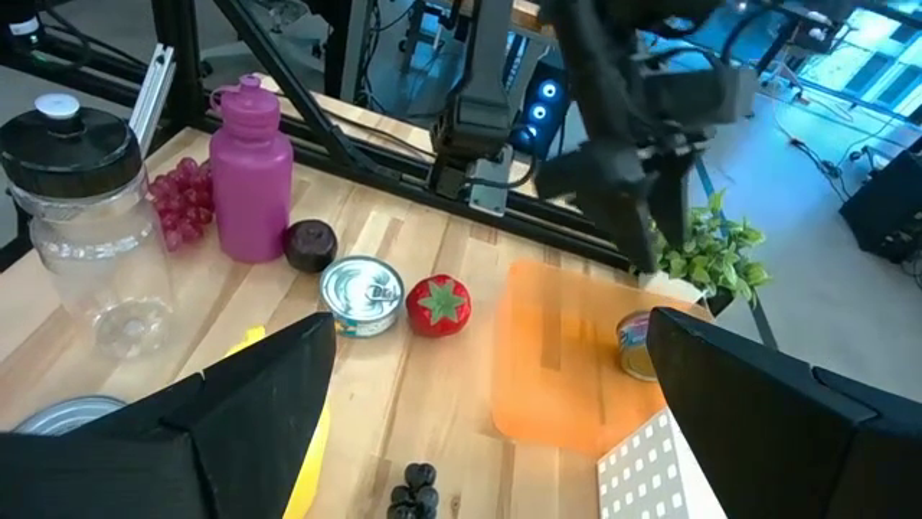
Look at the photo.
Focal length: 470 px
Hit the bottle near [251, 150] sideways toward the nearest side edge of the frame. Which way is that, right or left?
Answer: left
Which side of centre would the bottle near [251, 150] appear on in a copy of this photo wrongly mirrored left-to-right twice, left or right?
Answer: left
